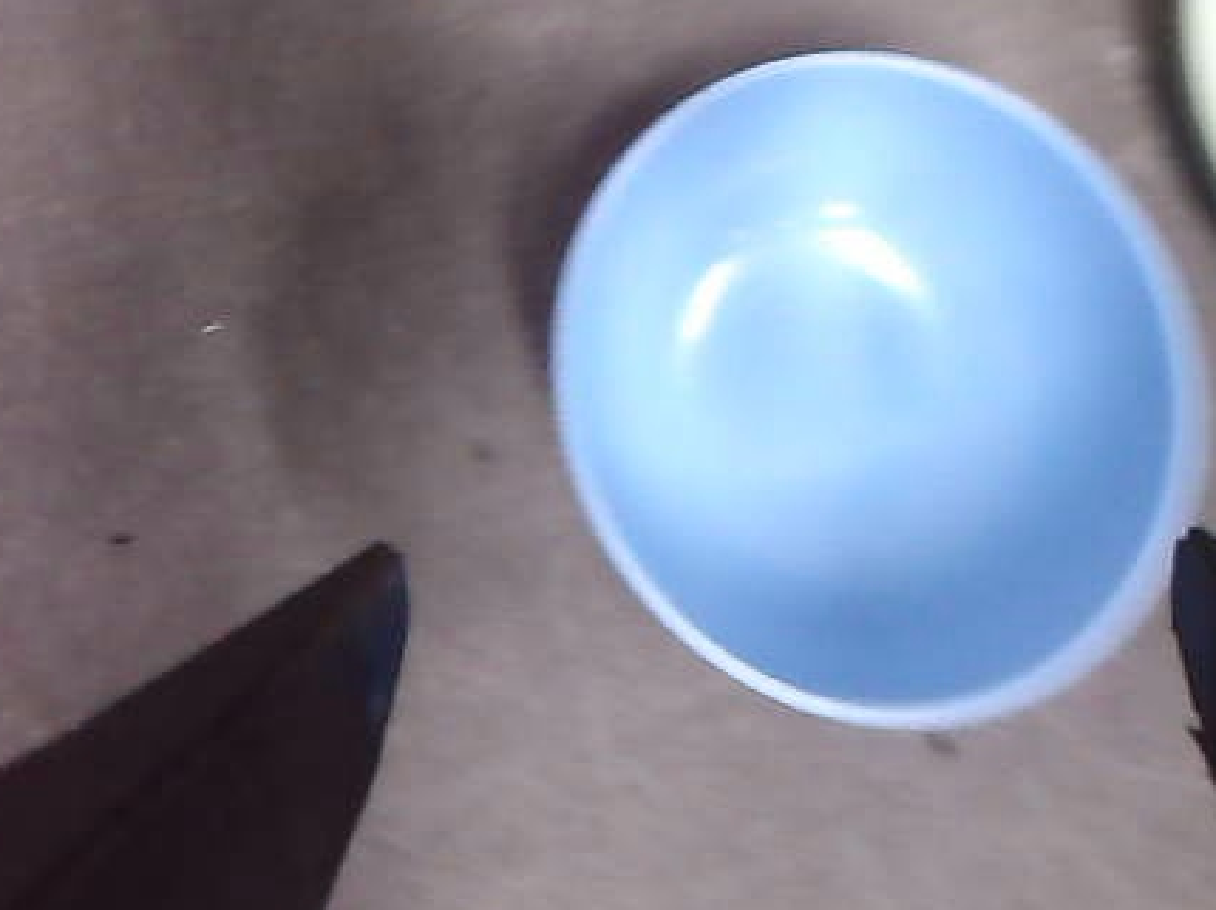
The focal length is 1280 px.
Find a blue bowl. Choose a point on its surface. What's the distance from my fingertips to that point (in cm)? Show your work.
Where the fingertips would meet: at (805, 574), depth ≈ 12.3 cm
Blue bowl: at (877, 361), depth ≈ 31.2 cm
Ahead = object depth − fingertip depth = 31.2 − 12.3 = 18.9 cm
Right of the fingertips ≈ 1.9 cm
Down from the fingertips ≈ -0.6 cm
Distance = √(ahead² + right² + down²) = √(18.9² + 1.9² + (-0.6)²) = 19.0 cm
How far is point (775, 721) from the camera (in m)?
0.294
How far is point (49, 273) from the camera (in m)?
0.277
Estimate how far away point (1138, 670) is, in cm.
31.9
